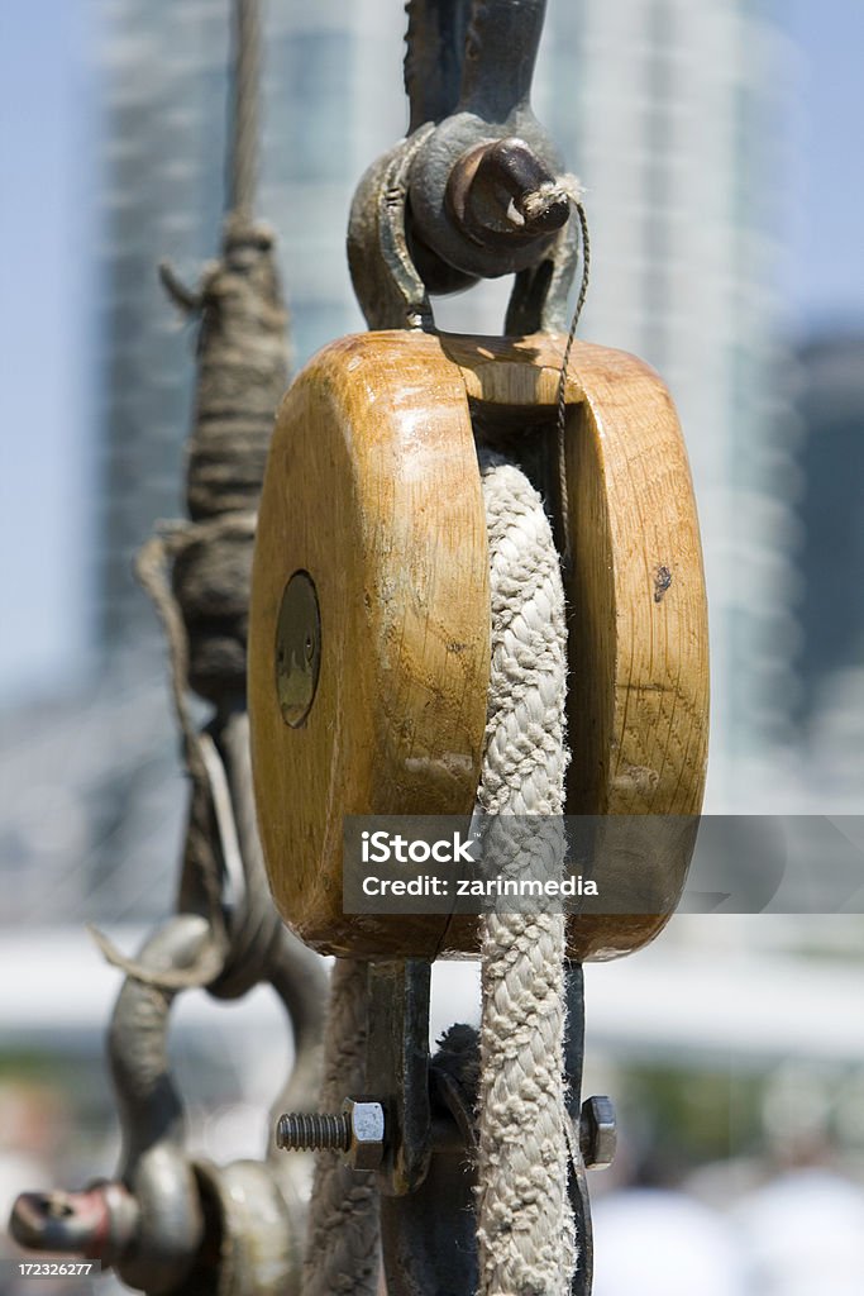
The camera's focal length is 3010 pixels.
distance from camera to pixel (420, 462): 91.0 cm
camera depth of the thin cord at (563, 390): 95.2 cm
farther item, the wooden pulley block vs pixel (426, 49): Pixel (426, 49)
